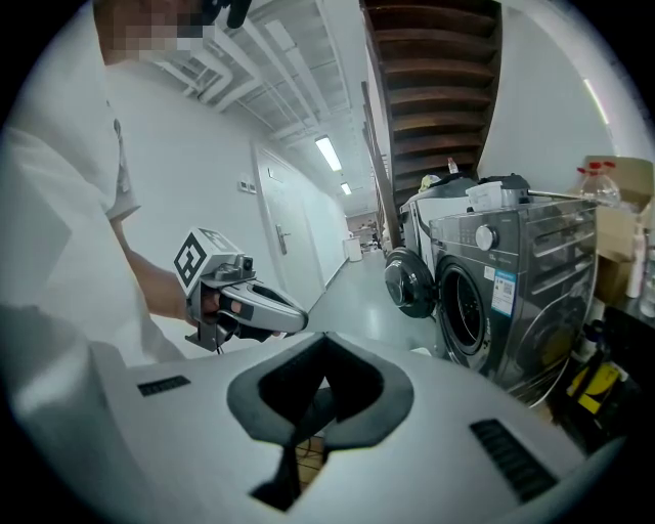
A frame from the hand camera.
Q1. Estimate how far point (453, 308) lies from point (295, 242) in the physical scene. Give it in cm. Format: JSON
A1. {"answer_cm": 172.8}

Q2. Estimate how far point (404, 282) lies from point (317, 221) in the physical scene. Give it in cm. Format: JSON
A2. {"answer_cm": 226.4}

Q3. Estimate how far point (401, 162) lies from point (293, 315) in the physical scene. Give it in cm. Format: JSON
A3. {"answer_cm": 206.1}

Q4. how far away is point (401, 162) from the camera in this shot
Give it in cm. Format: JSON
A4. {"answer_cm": 154.5}

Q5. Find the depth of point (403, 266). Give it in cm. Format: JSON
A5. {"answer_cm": 90.2}

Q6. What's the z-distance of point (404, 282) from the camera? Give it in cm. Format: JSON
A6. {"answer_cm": 85.4}

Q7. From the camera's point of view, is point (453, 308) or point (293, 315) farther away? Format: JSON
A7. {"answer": "point (453, 308)"}

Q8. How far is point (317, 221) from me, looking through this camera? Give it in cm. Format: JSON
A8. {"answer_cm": 284.1}

